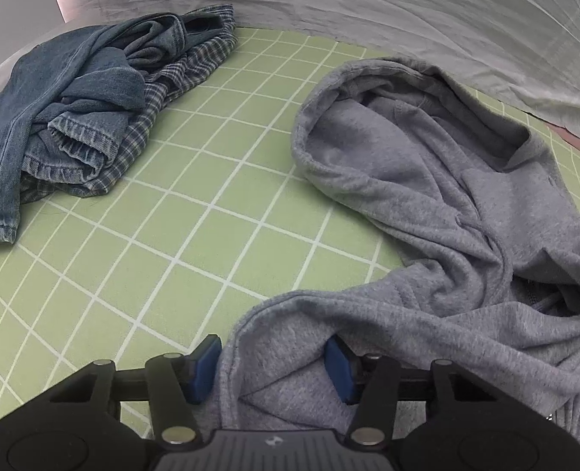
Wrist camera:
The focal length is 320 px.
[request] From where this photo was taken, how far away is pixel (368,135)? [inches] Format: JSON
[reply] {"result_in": 8.4}
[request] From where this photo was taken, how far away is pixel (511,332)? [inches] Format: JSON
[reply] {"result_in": 5.0}
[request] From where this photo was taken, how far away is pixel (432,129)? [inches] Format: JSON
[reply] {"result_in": 9.4}
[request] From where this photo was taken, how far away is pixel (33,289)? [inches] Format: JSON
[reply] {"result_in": 7.1}
